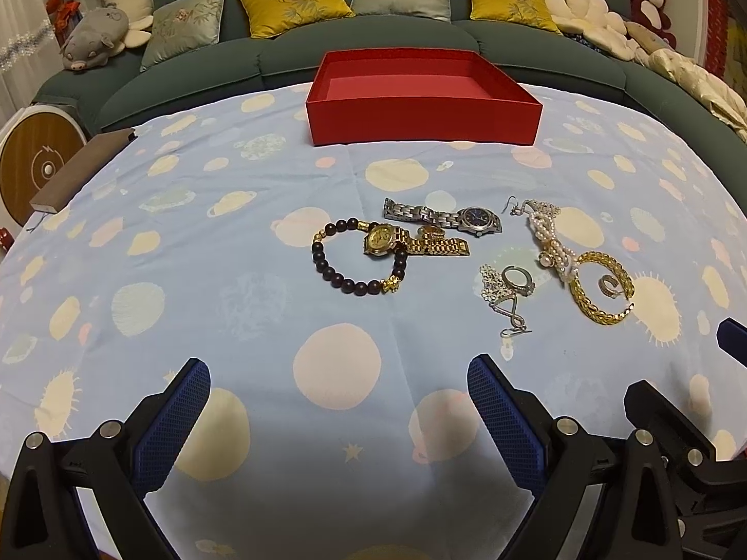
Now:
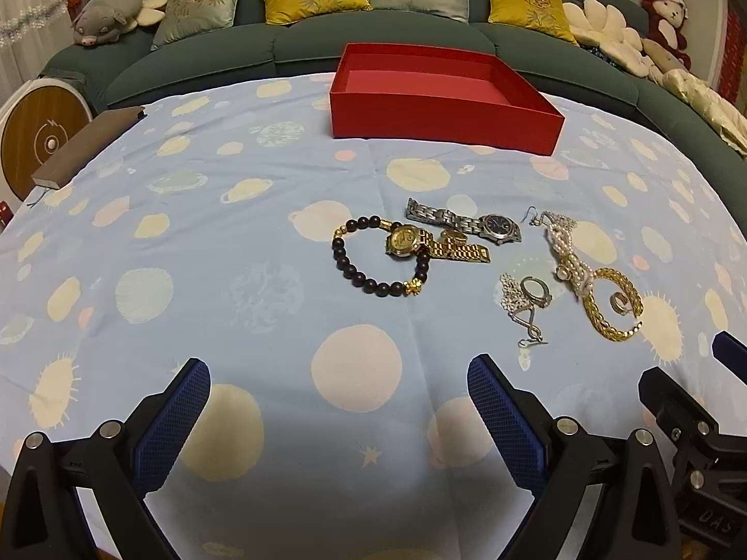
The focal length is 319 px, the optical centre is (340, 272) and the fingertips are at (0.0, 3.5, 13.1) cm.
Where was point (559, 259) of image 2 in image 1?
[542, 246]
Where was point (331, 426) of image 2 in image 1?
[314, 424]
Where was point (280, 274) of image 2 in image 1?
[264, 282]
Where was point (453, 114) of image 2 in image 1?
[428, 112]
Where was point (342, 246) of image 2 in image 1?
[321, 250]
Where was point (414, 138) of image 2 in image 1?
[393, 139]
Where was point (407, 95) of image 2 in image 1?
[385, 98]
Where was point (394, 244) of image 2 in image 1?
[371, 243]
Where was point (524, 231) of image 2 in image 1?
[505, 221]
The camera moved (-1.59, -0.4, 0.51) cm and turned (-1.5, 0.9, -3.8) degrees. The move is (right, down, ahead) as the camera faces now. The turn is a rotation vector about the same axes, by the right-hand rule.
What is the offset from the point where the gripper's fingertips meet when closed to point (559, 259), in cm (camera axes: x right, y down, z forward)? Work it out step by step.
In image 1: (542, 246)
Lens distortion: too large to triangulate
Depth ≈ 19.1 cm
Right of the camera ≈ 15.9 cm
Down from the camera ≈ -1.0 cm
From the fingertips = (right, down, depth) - fingertips = (15.9, -1.0, 19.1) - (0.0, 3.5, 13.1) = (15.9, -4.5, 6.0) cm
Would closing now pinch that exact spot? no
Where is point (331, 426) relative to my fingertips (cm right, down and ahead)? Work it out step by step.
In image 1: (314, 424)
Lens distortion: too large to triangulate
Depth ≈ 14.0 cm
Right of the camera ≈ -0.4 cm
Down from the camera ≈ 7.4 cm
From the fingertips = (right, down, depth) - fingertips = (-0.4, 7.4, 14.0) - (0.0, 3.5, 13.1) = (-0.4, 3.9, 0.9) cm
Would closing now pinch that exact spot? no
